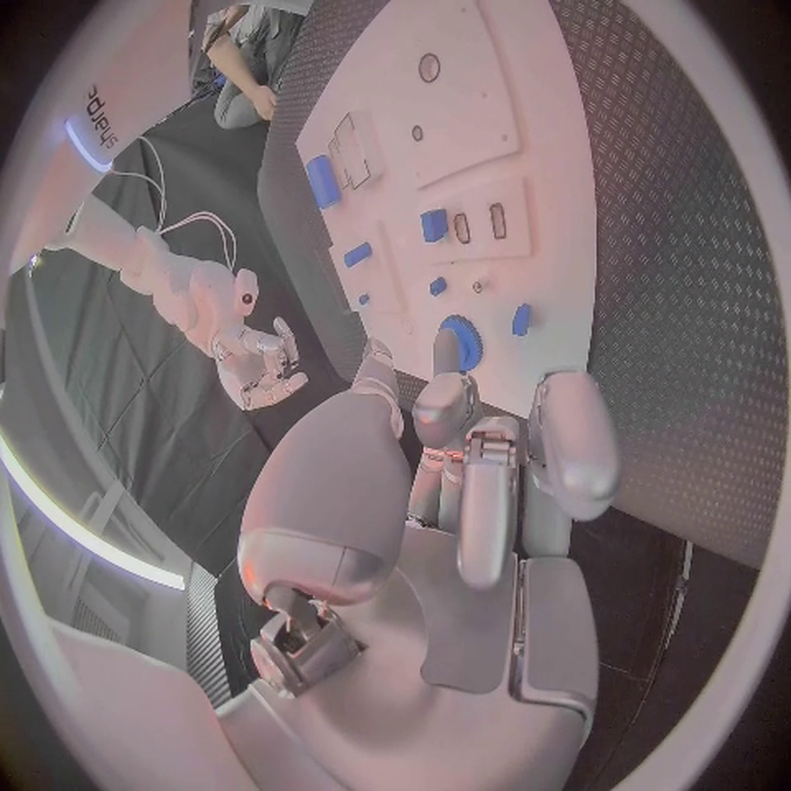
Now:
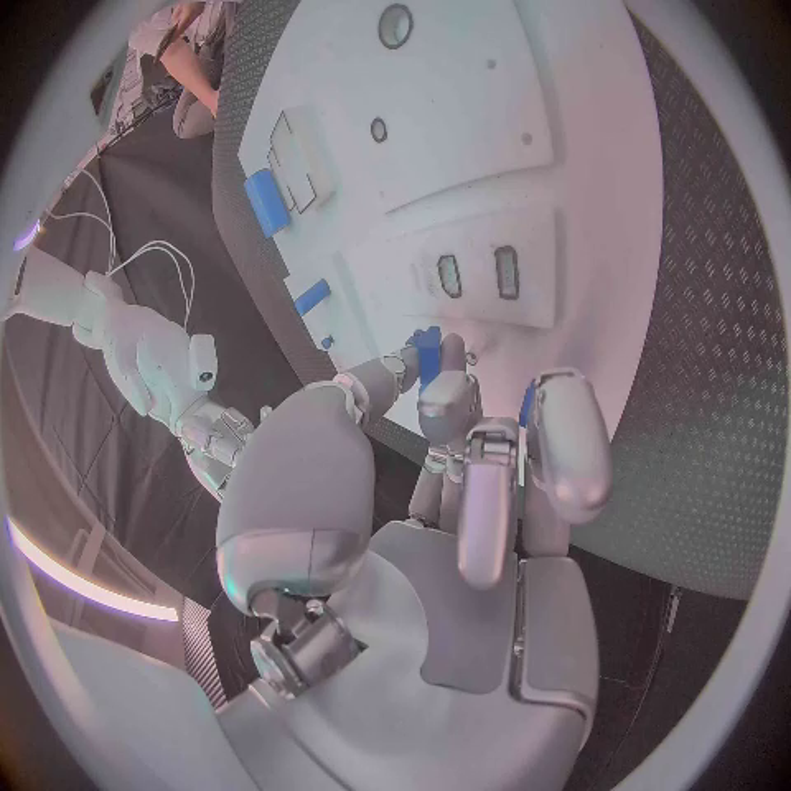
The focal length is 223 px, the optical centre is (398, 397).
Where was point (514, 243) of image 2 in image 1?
[501, 200]
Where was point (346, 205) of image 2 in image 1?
[391, 183]
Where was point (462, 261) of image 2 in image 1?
[470, 217]
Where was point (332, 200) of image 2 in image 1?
[380, 180]
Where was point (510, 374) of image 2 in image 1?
[506, 302]
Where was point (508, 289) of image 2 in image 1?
[499, 232]
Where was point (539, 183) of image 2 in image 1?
[513, 164]
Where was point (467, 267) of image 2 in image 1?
[473, 221]
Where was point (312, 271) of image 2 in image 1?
[357, 235]
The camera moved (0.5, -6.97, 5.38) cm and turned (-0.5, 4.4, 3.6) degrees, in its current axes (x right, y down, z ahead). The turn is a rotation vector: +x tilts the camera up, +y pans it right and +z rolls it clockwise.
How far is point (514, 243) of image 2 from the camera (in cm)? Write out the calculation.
In image 1: (501, 200)
Lens distortion: too large to triangulate
Estimated depth ≈ 9.2 cm
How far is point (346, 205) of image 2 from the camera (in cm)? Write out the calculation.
In image 1: (391, 183)
Lens distortion: too large to triangulate
Estimated depth ≈ 15.2 cm
